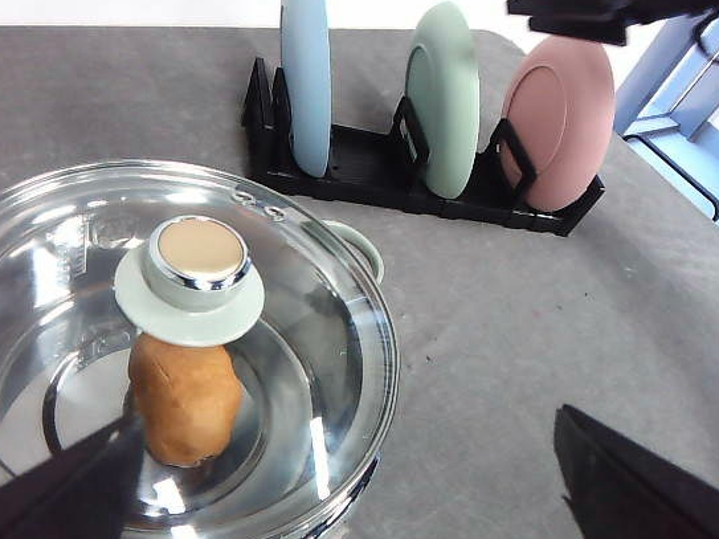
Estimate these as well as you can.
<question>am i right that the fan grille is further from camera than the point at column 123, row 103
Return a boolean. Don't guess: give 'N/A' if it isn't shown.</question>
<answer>N/A</answer>
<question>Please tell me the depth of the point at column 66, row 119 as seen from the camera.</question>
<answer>0.601 m.</answer>
